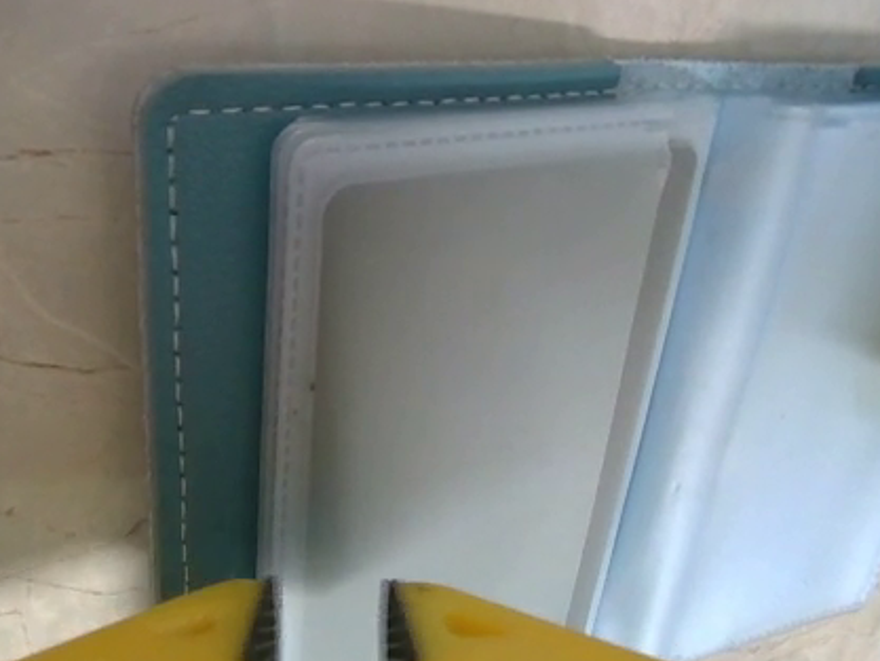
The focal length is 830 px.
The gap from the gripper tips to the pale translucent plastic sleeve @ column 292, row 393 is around 3 centimetres.
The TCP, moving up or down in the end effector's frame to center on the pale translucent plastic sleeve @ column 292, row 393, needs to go 3 centimetres up.
